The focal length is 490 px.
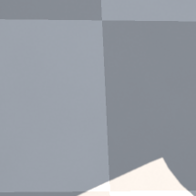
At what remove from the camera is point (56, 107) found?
0.162 m

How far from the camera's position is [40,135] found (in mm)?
164

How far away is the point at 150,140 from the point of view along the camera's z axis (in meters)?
0.159

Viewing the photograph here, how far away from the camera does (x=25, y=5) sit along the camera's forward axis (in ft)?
0.512
